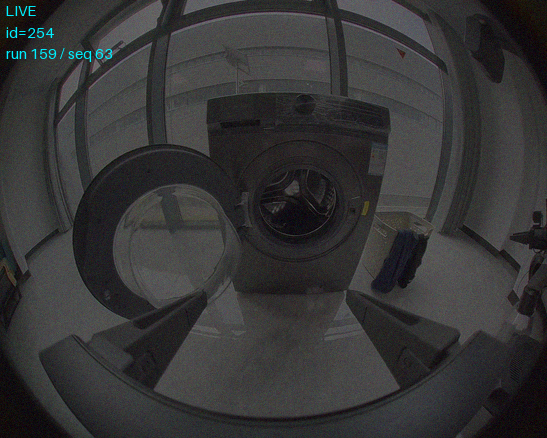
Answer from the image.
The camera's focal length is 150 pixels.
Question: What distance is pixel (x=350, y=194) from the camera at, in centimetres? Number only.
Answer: 46.7

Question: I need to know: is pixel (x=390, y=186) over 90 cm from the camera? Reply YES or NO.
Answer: YES.

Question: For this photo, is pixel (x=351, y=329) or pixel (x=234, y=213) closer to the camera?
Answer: pixel (x=234, y=213)

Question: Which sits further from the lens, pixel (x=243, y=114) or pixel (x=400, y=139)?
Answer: pixel (x=400, y=139)

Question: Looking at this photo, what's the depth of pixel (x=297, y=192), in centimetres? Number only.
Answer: 67.9

